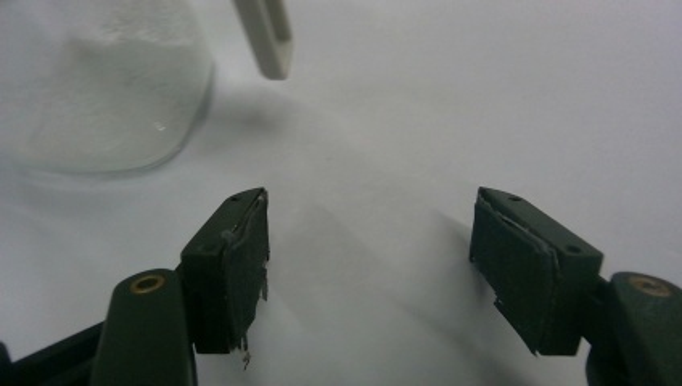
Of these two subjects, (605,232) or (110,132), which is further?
(110,132)

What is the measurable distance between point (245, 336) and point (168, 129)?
0.087m

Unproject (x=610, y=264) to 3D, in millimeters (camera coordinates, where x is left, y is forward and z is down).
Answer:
(-82, 106, 22)

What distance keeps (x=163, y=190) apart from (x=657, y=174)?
0.173m

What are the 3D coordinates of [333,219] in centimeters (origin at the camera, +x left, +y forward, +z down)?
(0.2, 11.6, 0.9)

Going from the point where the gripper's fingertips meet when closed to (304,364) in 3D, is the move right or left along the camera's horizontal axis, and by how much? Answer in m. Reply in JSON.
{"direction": "left", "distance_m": 0.019}

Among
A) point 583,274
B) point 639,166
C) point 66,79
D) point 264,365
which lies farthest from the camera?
point 66,79

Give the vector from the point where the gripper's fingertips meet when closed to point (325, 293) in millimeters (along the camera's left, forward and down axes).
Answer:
(13, -7, 24)

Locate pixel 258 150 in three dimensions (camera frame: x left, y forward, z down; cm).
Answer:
(3.1, 13.1, -1.6)

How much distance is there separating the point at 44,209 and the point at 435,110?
148 millimetres

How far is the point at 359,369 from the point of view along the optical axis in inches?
3.77

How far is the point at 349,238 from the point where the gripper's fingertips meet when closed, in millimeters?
10

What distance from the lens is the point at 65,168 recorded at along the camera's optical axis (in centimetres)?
13.1

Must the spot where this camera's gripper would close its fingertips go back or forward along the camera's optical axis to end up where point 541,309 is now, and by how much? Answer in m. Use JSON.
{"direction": "back", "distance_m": 0.047}

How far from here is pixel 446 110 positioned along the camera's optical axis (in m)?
0.137

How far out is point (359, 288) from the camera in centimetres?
10.6

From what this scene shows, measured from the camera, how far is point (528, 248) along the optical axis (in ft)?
0.226

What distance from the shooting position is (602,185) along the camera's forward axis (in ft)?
0.389

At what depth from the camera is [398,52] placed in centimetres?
15.3

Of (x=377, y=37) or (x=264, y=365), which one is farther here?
(x=377, y=37)

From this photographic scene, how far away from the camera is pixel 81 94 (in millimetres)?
149

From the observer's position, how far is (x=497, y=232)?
0.080 meters

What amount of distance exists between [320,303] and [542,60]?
136 mm

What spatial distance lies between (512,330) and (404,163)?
6.2 cm

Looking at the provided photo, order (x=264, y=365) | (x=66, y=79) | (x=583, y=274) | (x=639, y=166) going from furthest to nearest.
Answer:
(x=66, y=79) > (x=639, y=166) > (x=264, y=365) > (x=583, y=274)

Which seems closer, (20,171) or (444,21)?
(20,171)

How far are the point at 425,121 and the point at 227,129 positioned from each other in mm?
77
